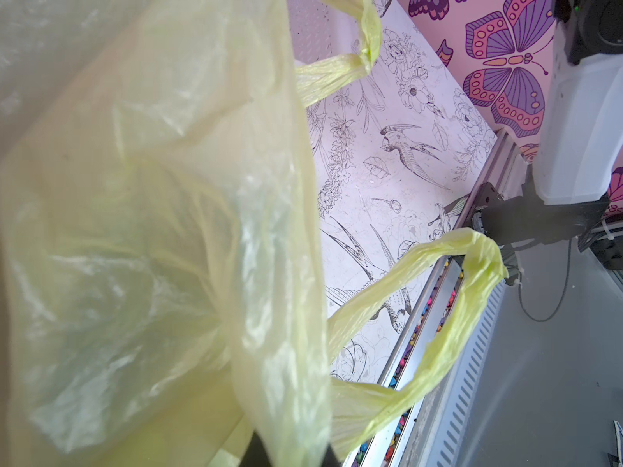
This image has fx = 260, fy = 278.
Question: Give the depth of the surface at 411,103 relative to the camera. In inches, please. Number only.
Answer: 19.4

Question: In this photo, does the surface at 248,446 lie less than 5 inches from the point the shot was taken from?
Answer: yes

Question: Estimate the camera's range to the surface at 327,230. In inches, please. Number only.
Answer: 12.7

